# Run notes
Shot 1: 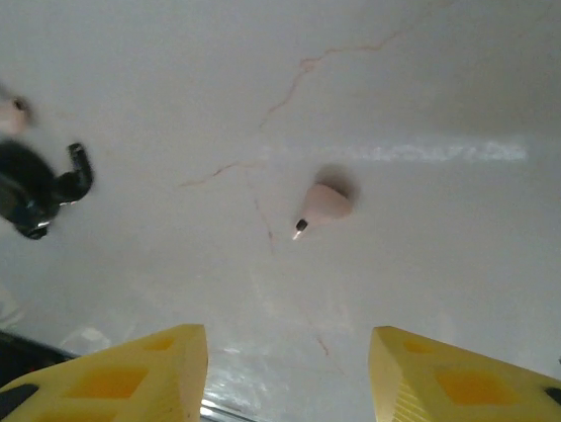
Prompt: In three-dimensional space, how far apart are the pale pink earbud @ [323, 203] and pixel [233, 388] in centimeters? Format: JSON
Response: {"answer_cm": 20.9}

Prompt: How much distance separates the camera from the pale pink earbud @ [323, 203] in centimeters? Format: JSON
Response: {"answer_cm": 13.7}

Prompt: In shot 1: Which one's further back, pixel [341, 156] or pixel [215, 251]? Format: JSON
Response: {"answer": "pixel [215, 251]"}

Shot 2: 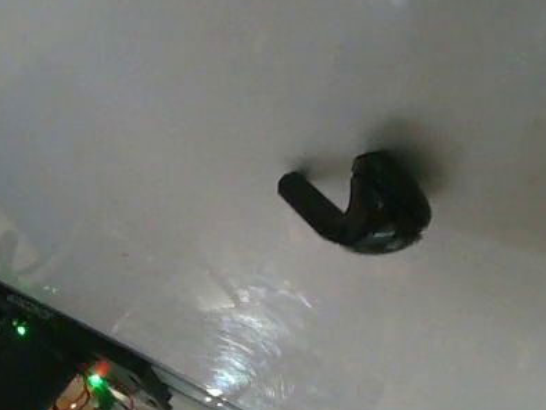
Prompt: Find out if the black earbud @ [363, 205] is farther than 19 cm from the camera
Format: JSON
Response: {"answer": false}

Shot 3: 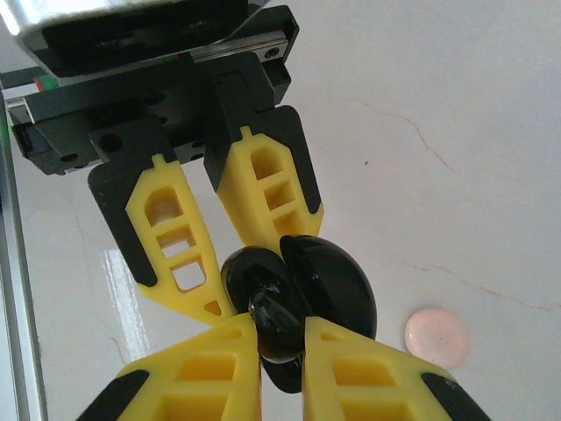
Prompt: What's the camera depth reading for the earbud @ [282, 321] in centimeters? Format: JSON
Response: {"answer_cm": 8.3}

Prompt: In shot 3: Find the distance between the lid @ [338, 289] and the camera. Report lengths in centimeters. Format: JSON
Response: {"answer_cm": 9.7}

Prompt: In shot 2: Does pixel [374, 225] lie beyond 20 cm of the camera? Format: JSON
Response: {"answer": false}

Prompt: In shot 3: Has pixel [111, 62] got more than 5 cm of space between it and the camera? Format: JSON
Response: {"answer": true}

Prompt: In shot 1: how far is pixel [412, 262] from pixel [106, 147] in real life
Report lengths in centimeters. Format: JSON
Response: {"answer_cm": 13.7}

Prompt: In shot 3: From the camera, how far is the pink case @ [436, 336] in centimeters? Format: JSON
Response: {"answer_cm": 27.8}

